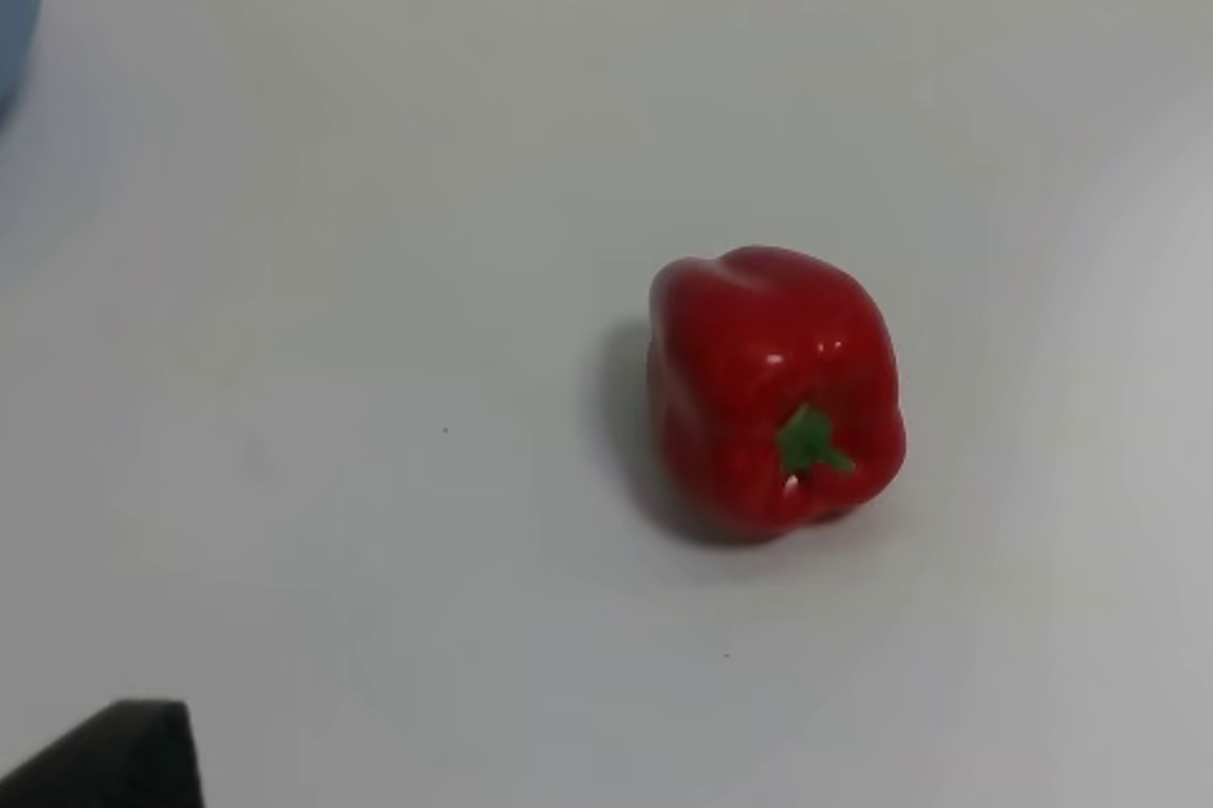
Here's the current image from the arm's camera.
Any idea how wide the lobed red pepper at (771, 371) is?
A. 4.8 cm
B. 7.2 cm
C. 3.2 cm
B

